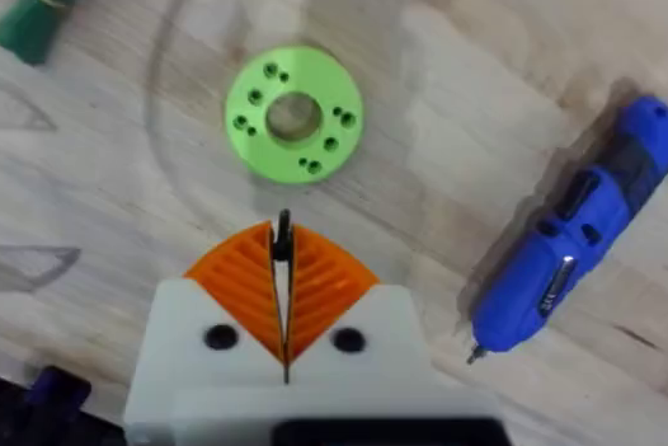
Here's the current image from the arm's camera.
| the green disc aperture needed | 0.089 meters |
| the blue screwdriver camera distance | 0.319 meters |
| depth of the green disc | 0.284 meters |
